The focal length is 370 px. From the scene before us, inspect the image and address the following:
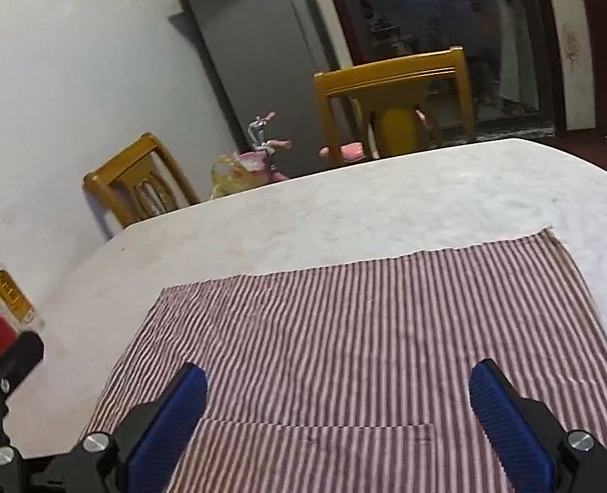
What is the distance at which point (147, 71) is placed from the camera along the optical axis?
137.9 centimetres

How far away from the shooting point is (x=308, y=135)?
1.903 meters

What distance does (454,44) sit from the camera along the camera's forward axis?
226.0cm

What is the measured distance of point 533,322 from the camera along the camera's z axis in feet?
1.009

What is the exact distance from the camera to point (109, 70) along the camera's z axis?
1.154m

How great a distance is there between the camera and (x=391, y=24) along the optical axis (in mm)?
2221

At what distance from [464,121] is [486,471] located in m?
0.821

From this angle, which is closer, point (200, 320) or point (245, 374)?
point (245, 374)

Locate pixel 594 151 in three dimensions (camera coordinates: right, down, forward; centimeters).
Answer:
(198.2, -69.6, 191.2)

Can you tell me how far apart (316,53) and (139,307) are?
153.8 cm

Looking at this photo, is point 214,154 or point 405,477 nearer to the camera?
point 405,477

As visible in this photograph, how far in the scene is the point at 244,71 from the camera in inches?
69.33

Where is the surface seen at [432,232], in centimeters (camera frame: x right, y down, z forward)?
(17.9, -2.0, 49.2)

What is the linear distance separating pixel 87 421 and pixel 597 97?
3.179 m

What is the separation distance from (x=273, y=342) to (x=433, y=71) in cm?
75.8

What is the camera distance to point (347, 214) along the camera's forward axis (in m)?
0.612

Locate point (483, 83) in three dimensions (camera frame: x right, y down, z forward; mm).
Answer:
(1361, -1298, 2430)

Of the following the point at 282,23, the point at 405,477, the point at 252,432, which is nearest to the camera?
the point at 405,477

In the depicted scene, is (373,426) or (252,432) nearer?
(373,426)

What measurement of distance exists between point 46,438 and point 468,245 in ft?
2.180

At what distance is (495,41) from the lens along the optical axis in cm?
220.4

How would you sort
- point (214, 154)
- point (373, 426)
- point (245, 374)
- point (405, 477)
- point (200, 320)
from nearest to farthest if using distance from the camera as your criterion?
point (405, 477) < point (373, 426) < point (245, 374) < point (200, 320) < point (214, 154)

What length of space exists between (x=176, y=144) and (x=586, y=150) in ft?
8.419
